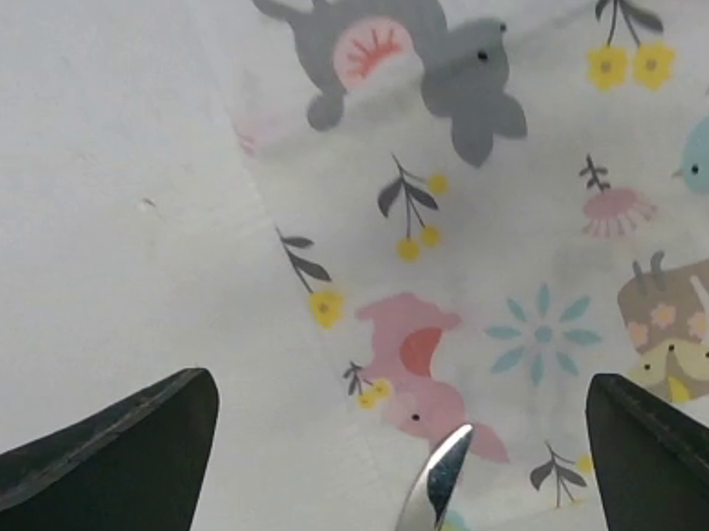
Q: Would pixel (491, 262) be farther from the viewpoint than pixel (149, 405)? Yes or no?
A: Yes.
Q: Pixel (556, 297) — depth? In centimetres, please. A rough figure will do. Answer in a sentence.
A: Seen from the camera, pixel (556, 297) lies at a depth of 24 cm.
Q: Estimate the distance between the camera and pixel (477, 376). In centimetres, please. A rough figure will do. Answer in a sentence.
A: The depth at pixel (477, 376) is 25 cm.
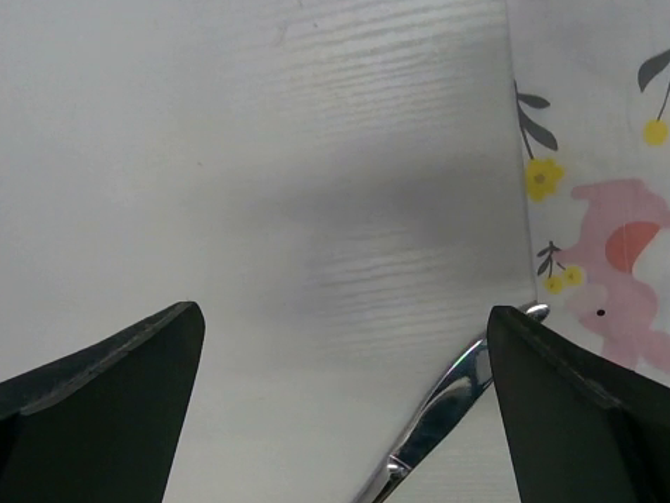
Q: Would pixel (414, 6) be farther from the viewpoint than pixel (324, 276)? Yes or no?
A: No.
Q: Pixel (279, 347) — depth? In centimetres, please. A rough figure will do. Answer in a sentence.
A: Seen from the camera, pixel (279, 347) lies at a depth of 23 cm.
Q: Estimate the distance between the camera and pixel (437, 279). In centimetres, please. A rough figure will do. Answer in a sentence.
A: The depth at pixel (437, 279) is 20 cm.
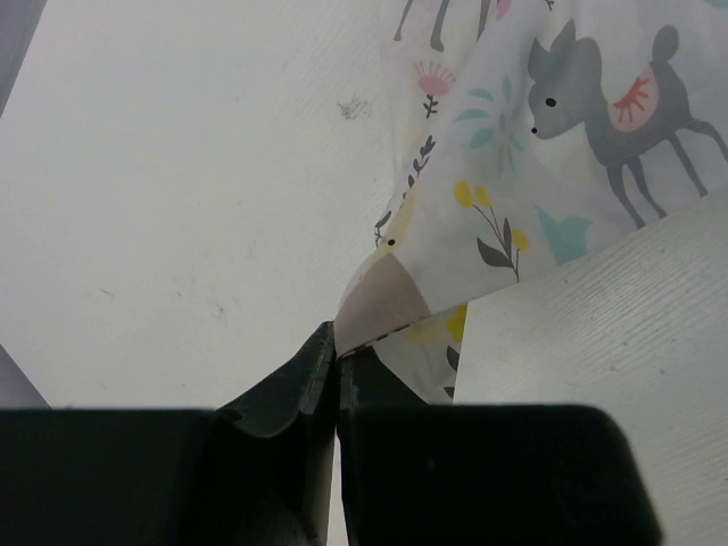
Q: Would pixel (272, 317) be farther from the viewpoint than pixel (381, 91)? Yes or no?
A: Yes.
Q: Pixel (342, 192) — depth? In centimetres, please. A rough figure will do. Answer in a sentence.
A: Seen from the camera, pixel (342, 192) lies at a depth of 30 cm.
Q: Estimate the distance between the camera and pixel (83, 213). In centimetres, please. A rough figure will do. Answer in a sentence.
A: The depth at pixel (83, 213) is 40 cm.
